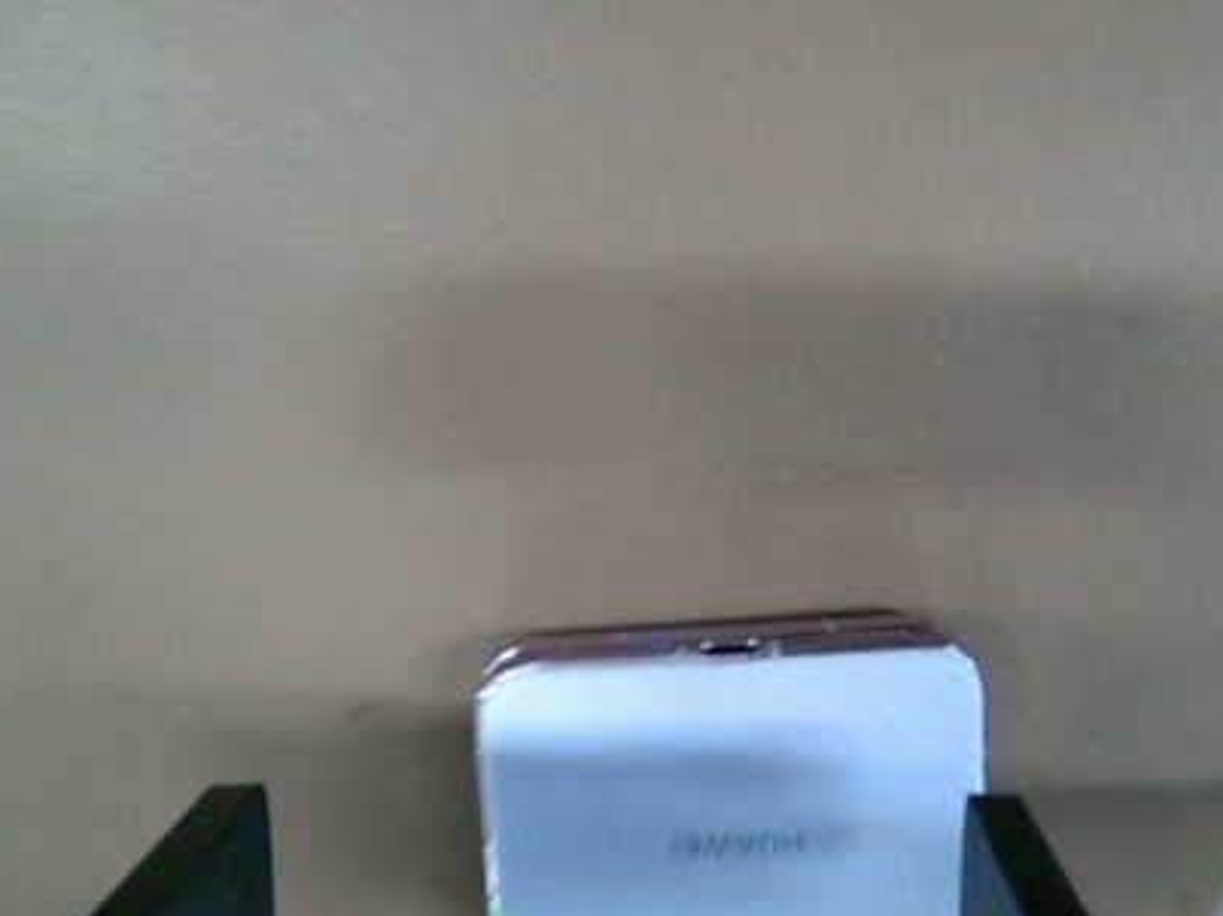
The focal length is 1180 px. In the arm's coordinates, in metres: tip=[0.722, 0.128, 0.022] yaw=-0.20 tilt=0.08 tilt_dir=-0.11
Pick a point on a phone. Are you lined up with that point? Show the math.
Phone: at (722, 801)
Where the gripper would land: (627, 783)
Gap right in the image: about 0.014 m
Gap up in the image: about -0.003 m
Image right, in the arm's axes = (cos(yaw), sin(yaw)) = (cos(-0.20), sin(-0.20)) = (0.980, -0.199)
Image up, in the arm's axes = (-sin(yaw), cos(yaw)) = (0.199, 0.980)
Move = gap right * image right + gap up * image up = 0.014 * (0.980, -0.199) + (-0.003) * (0.199, 0.980) = (0.013, -0.006) m
Target = tip + move = (0.722, 0.128) + (0.013, -0.006) = (0.735, 0.122) m
Distance to move = sqrt(0.013^2 + (-0.006)^2) = 0.014 m
Lined up (within 0.02 m)? 0.014 < 0.02, so yes
